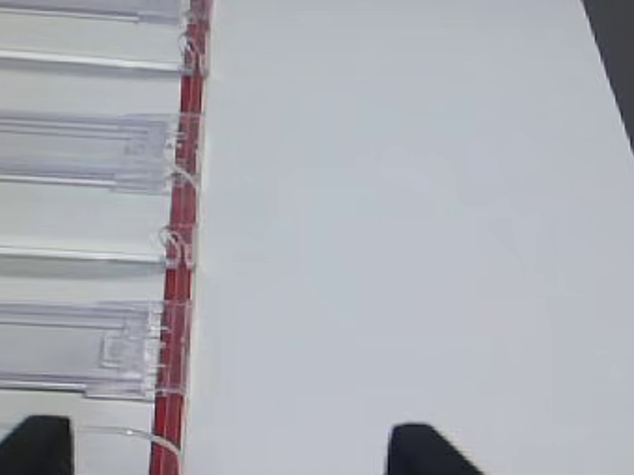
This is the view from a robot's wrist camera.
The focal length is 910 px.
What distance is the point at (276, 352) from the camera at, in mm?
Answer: 338
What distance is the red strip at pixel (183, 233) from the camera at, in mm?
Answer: 369
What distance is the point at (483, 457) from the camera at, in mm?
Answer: 322
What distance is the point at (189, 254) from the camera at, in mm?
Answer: 362
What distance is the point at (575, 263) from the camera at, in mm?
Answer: 387
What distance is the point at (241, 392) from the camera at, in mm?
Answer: 325
